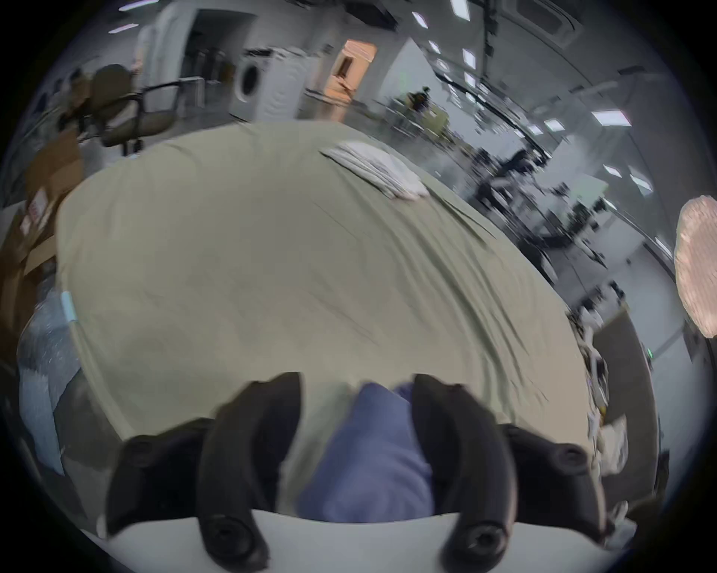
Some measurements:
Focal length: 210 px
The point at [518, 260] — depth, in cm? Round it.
around 71cm

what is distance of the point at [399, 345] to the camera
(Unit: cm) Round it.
around 24cm

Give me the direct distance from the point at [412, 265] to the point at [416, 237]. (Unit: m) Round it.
around 0.10m

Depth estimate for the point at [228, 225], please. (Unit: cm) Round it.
around 24cm

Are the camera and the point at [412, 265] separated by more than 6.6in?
yes

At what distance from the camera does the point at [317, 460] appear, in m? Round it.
around 0.14m

